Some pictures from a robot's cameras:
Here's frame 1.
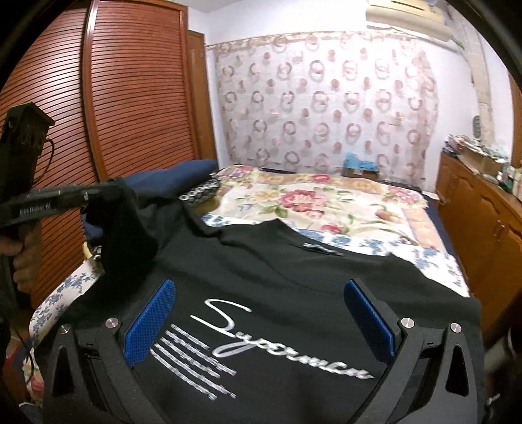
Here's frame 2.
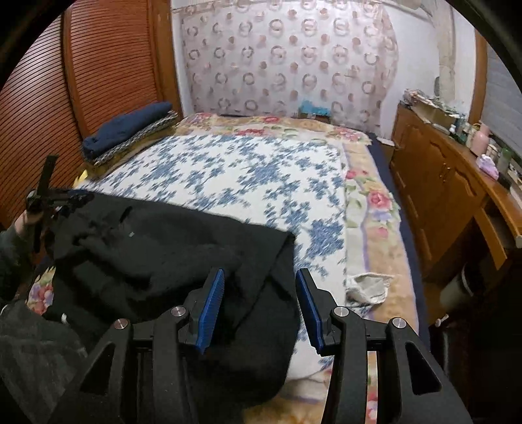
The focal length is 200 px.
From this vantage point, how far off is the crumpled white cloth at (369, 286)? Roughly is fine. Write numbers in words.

forty-four centimetres

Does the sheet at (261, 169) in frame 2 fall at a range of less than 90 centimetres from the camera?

yes

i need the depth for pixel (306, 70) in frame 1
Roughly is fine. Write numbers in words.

one hundred forty-five centimetres

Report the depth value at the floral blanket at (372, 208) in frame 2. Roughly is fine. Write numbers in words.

sixty-eight centimetres

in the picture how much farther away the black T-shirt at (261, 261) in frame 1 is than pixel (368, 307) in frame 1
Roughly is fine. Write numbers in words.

twenty-two centimetres

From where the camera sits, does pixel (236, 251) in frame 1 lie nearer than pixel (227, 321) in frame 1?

no

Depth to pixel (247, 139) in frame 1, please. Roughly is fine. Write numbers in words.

two hundred eleven centimetres

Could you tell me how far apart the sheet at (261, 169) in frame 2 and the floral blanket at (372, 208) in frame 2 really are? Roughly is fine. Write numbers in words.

fifty-two centimetres

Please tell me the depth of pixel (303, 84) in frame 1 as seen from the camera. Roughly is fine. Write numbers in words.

one hundred fifty-four centimetres

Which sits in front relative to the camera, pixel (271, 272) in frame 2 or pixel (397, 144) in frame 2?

pixel (271, 272) in frame 2

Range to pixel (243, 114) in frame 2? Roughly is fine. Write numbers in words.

two hundred five centimetres

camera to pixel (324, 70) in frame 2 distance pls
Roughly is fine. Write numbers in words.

one hundred forty-eight centimetres

